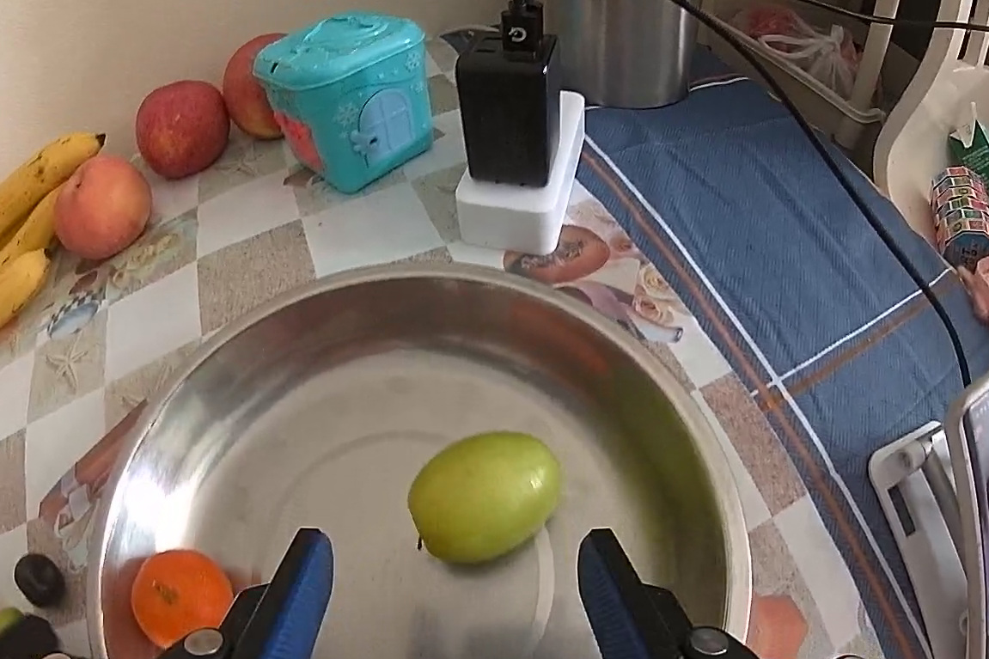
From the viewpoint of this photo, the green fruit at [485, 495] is 15.8 cm away.
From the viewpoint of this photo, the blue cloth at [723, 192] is 25.5 cm away.
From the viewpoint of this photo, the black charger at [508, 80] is 17.7 cm away.
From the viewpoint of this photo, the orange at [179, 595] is 15.7 cm away.
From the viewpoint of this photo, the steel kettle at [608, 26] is 26.6 cm away.
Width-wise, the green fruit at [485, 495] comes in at 4.9 cm.
